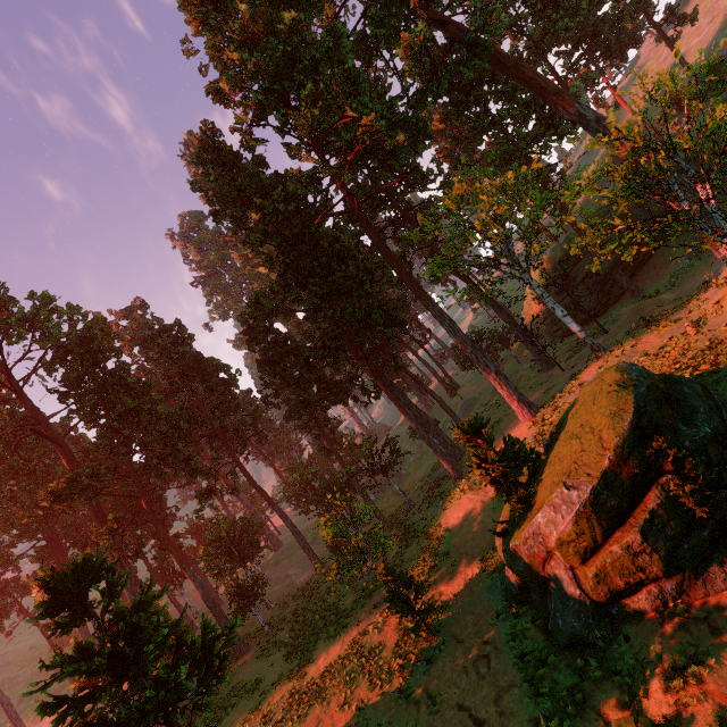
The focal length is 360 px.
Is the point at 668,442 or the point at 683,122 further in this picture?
the point at 683,122

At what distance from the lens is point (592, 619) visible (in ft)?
34.8

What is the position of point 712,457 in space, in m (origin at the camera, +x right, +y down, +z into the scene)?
(9.41, 2.52, 9.79)

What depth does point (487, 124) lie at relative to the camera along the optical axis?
2981cm

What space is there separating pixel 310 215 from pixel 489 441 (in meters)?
25.4

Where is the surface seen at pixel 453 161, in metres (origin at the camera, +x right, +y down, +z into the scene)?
(8.69, -19.40, 34.97)

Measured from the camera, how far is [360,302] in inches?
1224

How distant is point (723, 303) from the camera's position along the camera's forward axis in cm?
1884

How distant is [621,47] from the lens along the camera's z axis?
41969 millimetres

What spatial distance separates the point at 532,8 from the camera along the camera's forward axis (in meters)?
36.0

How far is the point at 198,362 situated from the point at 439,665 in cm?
3424

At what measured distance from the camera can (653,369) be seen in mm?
19469

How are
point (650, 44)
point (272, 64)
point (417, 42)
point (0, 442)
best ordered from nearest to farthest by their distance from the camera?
point (417, 42), point (272, 64), point (0, 442), point (650, 44)

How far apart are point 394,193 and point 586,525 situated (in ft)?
99.2

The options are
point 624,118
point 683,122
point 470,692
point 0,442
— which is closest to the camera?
point 470,692

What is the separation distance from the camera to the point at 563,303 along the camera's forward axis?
37594mm

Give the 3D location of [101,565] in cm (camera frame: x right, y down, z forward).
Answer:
(-1035, 797, 1437)

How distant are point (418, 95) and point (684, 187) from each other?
1772cm

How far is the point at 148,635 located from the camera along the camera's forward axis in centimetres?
1261

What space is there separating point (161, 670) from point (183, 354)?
31.9 m

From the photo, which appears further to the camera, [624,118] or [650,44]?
[650,44]

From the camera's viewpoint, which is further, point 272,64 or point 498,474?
point 272,64

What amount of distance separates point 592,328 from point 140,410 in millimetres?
41609
